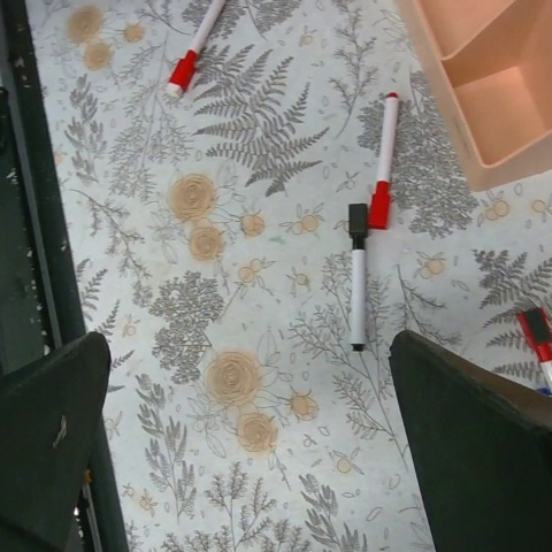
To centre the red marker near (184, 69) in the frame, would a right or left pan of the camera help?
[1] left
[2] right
[1] left
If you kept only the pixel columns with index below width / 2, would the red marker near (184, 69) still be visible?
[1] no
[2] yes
[2] yes
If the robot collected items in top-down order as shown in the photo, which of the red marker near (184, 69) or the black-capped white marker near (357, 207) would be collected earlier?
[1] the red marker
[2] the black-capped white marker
[1] the red marker
